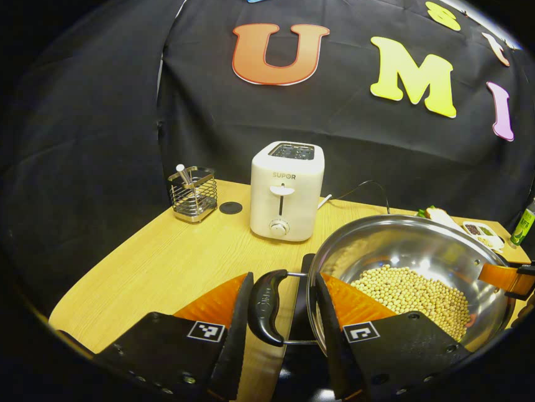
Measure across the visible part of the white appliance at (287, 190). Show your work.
Physical size ≈ 10.8 cm
Opposite edges: (251, 186), (319, 195)
Size in the image = √((319 - 251)² + (195 - 186)²) = 69 px
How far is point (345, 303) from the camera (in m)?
0.094
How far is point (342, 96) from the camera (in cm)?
51.4
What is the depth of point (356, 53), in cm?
44.2
